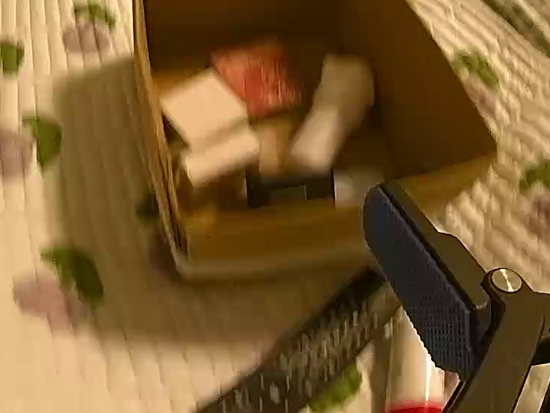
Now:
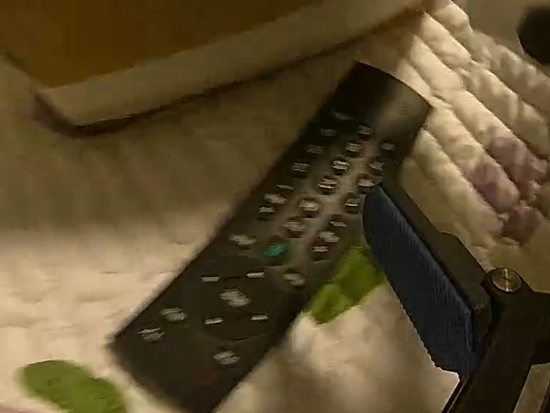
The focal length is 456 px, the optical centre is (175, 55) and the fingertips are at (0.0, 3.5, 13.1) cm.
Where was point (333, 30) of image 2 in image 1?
[357, 250]
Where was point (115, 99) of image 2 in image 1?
[216, 270]
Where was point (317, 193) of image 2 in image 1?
[329, 336]
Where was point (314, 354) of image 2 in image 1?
out of view
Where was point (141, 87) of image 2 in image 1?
[233, 267]
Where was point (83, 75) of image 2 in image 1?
[204, 257]
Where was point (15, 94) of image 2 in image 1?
[138, 245]
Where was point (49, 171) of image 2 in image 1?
[163, 305]
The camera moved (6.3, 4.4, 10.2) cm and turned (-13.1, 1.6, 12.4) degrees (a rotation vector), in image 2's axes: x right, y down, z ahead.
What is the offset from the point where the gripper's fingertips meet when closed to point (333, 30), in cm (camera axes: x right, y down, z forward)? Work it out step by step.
Same point in image 1: (357, 250)
Lens distortion: too large to triangulate
Estimated depth ~ 17.3 cm
Right of the camera ~ 6.3 cm
Down from the camera ~ -1.0 cm
From the fingertips = (right, down, depth) - fingertips = (6.3, -1.0, 17.3) - (0.0, 3.5, 13.1) = (6.3, -4.5, 4.2) cm
Between the fingers? no
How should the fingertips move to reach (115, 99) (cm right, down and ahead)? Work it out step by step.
Same point in image 1: (216, 270)
Lens distortion: too large to triangulate
Estimated depth ~ 16.4 cm
Right of the camera = (x - centre x) * depth / focal length = (115 - 175) * 16.4 / 456 = -2.2 cm
Down from the camera = (y - centre y) * depth / focal length = (99 - 55) * 16.4 / 456 = 1.6 cm
From the fingertips = (right, down, depth) - fingertips = (-2.2, 1.6, 16.4) - (0.0, 3.5, 13.1) = (-2.2, -1.9, 3.3) cm
Between the fingers? no
